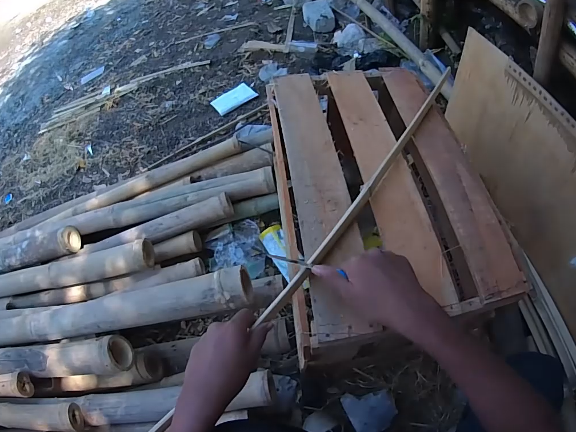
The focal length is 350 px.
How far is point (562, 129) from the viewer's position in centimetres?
56.5

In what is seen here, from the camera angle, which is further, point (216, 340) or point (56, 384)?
point (56, 384)

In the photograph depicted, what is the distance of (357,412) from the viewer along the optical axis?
26.04 inches

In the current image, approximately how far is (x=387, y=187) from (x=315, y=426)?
20.20 inches

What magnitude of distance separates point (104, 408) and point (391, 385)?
0.615m

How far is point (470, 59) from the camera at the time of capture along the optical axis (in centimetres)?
80.7

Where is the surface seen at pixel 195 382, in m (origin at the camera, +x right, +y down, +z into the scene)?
(-0.096, 0.180, 0.337)

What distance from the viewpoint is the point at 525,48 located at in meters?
1.047

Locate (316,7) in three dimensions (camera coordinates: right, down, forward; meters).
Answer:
(0.162, -1.040, 1.535)

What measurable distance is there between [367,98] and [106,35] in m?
2.700

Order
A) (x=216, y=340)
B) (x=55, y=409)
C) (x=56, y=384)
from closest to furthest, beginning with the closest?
(x=216, y=340) < (x=55, y=409) < (x=56, y=384)

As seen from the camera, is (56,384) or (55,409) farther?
(56,384)

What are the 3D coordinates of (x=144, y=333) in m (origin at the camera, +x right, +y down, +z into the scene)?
(-0.429, 0.361, 0.962)

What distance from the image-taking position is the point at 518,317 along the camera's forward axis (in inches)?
26.68

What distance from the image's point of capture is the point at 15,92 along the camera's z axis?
2.344m

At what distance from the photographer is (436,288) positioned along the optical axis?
461mm

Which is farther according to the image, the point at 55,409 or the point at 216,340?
the point at 55,409

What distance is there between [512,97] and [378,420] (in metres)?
0.794

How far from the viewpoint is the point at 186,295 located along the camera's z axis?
0.631m

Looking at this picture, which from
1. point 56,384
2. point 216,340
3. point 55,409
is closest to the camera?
point 216,340

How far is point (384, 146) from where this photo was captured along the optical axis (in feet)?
2.028

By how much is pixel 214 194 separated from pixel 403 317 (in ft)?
2.378

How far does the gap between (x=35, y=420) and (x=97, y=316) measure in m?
0.314
